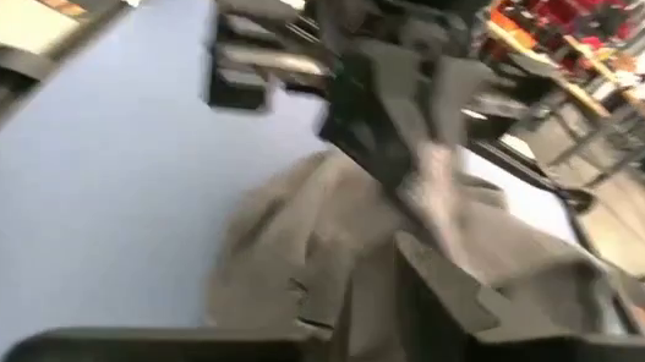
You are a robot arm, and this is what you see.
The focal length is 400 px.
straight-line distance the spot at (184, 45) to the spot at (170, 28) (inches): 1.0
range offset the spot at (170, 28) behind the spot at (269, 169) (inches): 2.1
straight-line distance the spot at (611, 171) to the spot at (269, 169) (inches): 166.6
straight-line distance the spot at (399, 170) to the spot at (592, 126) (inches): 154.1
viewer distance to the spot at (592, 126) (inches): 129.7
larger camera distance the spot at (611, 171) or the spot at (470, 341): spot at (611, 171)
